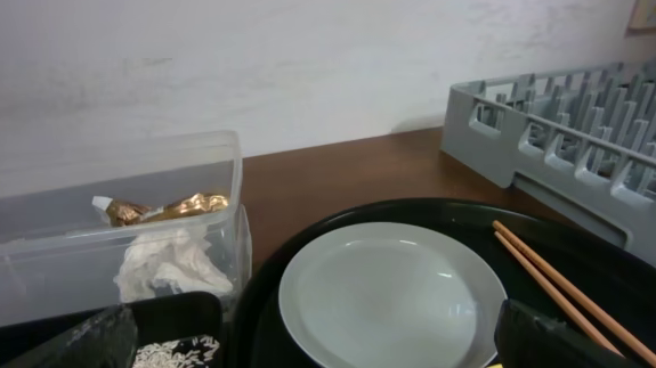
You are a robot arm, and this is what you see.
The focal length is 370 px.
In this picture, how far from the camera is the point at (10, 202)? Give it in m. 0.414
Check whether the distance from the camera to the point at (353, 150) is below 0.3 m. No
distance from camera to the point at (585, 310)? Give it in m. 0.311
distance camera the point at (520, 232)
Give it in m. 0.405
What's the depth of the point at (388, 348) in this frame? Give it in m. 0.284
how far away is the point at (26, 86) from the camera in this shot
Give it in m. 0.493
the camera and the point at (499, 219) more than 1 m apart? No
